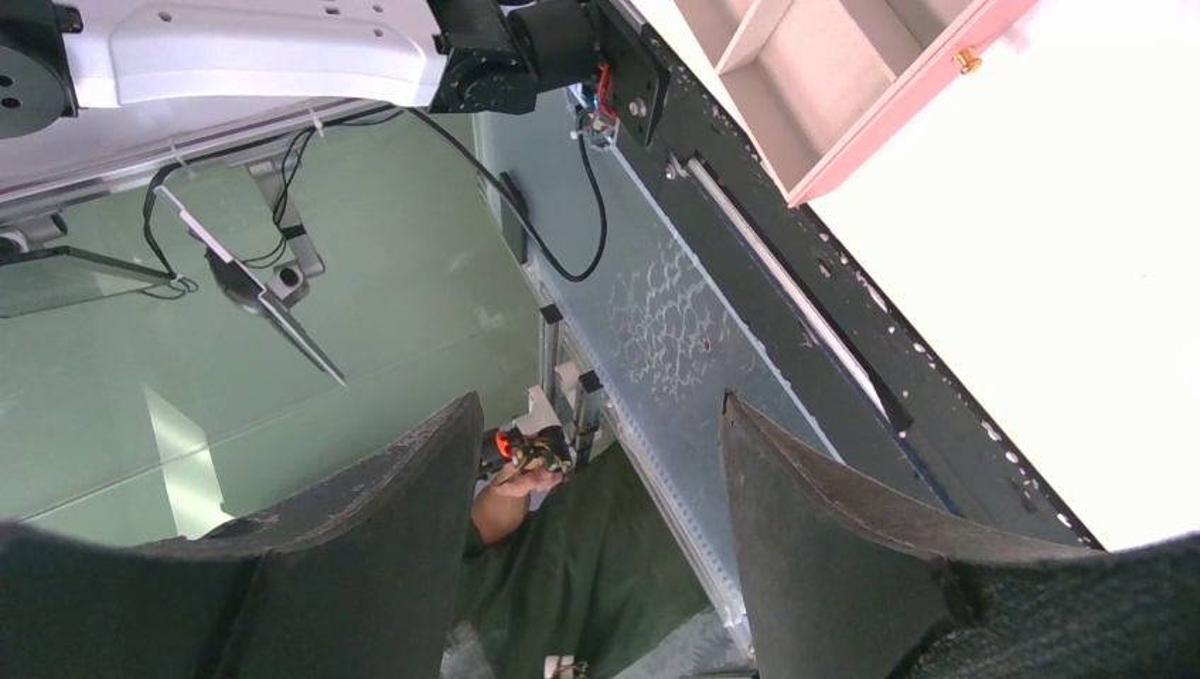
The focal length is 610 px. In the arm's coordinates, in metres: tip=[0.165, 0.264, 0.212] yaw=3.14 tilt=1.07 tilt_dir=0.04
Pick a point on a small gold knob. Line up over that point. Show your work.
Small gold knob: at (968, 62)
Where the gripper would land: (1117, 164)
Gap right in the picture ≈ -0.057 m
Gap up in the picture ≈ 0.014 m
Picture right, in the arm's axes = (cos(yaw), sin(yaw)) = (cos(3.14), sin(3.14)) = (-1.000, 0.002)
Picture up, in the arm's axes = (-sin(yaw), cos(yaw)) = (-0.002, -1.000)
Move = gap right * picture right + gap up * picture up = -0.057 * (-1.000, 0.002) + 0.014 * (-0.002, -1.000) = (0.057, -0.014) m
Goal = tip + move = (0.165, 0.264) + (0.057, -0.014) = (0.222, 0.250) m
Length of the move = sqrt(0.057^2 + (-0.014)^2) = 0.059 m
Already lined up (within 0.02 m)? 0.059 >= 0.02, so no
